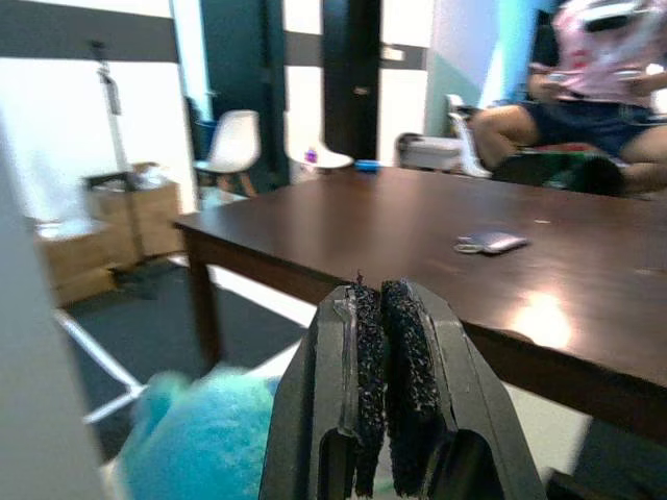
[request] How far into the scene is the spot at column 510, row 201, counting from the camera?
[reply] Looks like 935 mm.
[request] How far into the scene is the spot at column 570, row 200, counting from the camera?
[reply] Looks like 947 mm.
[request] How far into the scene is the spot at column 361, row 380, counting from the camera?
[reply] Looks like 73 mm.
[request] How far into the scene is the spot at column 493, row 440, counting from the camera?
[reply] Looks like 66 mm.
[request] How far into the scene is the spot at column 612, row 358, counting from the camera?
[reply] Looks like 408 mm.
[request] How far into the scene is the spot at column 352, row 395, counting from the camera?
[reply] Looks like 71 mm.
